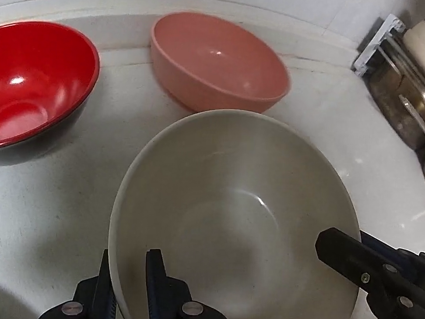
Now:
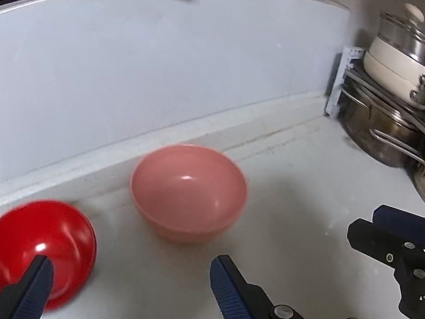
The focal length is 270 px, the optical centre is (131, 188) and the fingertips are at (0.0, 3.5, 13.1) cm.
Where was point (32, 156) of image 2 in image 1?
out of view
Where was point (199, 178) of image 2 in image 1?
[230, 55]
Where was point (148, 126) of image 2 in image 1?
out of view
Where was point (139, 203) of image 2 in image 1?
[161, 47]
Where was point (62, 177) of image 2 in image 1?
[65, 14]
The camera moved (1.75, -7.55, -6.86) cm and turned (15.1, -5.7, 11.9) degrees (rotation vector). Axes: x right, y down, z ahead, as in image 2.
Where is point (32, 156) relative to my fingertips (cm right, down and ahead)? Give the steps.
Match in image 1: out of view, so can't triangulate
Depth by eye ~ 29.2 cm
Right of the camera ~ -11.4 cm
Down from the camera ~ -3.7 cm
Offset = (right, down, depth) - fingertips = (-11.4, -3.7, 29.2) - (0.0, 3.5, 13.1) = (-11.4, -7.2, 16.1) cm
Between the fingers? no
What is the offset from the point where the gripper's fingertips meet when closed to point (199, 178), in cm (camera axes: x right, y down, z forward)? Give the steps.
Match in image 1: (230, 55)
Lens distortion: too large to triangulate
Depth by eye ~ 32.9 cm
Right of the camera = (x - centre x) * depth / focal length = (199 - 131) * 32.9 / 270 = 8.3 cm
Down from the camera = (y - centre y) * depth / focal length = (178 - 188) * 32.9 / 270 = -1.2 cm
Offset = (right, down, depth) - fingertips = (8.3, -1.2, 32.9) - (0.0, 3.5, 13.1) = (8.3, -4.7, 19.8) cm
Between the fingers? no
